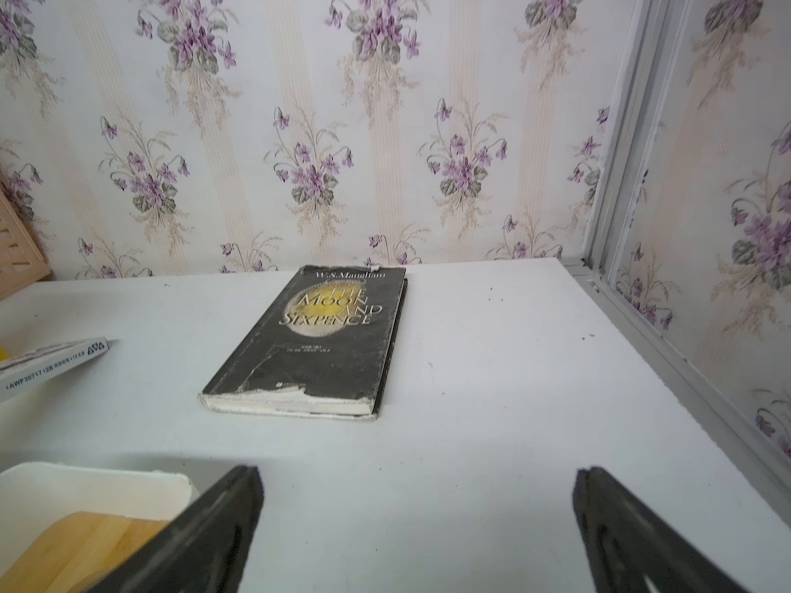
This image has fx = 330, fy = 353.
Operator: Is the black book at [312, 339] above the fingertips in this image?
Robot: Yes
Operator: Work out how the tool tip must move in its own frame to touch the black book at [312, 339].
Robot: Left 101 mm, down 99 mm, forward 216 mm
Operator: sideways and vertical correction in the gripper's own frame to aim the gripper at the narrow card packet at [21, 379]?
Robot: Left 322 mm, down 92 mm
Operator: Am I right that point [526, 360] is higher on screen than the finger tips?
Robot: Yes
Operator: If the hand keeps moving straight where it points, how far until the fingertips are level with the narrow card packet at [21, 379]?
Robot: About 149 mm
